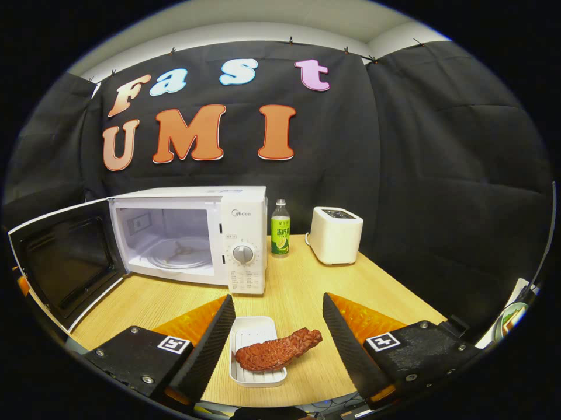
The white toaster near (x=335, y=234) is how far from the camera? Approximately 51.5 centimetres
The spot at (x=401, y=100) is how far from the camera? Approximately 62.5 centimetres
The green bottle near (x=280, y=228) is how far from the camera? Approximately 59.2 centimetres
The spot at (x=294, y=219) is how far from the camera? Approximately 87.1 centimetres
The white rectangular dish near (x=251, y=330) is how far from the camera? Approximately 25.8 centimetres
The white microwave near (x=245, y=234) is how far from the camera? Approximately 34.3 centimetres
